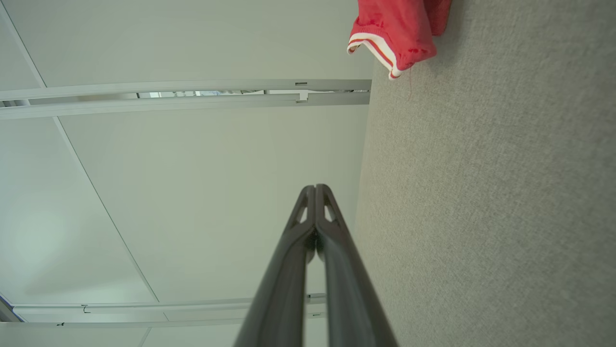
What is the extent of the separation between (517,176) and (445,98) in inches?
3.50

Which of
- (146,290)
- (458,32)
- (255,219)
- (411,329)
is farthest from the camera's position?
(146,290)

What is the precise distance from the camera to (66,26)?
1.942 feet

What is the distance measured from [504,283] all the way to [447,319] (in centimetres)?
8.6

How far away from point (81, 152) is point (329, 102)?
2.713 feet

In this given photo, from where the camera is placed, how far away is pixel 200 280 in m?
1.085

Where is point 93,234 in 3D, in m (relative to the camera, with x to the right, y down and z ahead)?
(-0.859, 0.251, 0.919)

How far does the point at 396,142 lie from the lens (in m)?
0.297

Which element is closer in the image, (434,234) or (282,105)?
(434,234)

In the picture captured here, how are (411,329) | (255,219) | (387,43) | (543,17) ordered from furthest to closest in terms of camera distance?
(255,219) > (411,329) > (387,43) > (543,17)

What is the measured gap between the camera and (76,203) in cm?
84.3

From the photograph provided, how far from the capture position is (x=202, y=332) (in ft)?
3.912

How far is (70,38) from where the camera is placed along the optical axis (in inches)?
23.85

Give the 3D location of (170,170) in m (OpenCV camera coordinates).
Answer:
(-0.472, -0.006, 0.808)

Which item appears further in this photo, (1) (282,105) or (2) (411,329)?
(1) (282,105)

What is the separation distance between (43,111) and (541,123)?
3.601 feet

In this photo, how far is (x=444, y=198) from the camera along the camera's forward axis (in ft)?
0.683

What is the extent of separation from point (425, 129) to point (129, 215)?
1.049 meters

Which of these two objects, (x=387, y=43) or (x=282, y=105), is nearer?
(x=387, y=43)

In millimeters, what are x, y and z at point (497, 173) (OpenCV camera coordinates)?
(126, 1, 155)

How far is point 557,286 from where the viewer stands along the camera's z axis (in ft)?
0.401

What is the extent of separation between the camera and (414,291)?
0.880 feet

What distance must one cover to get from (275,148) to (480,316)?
0.693m
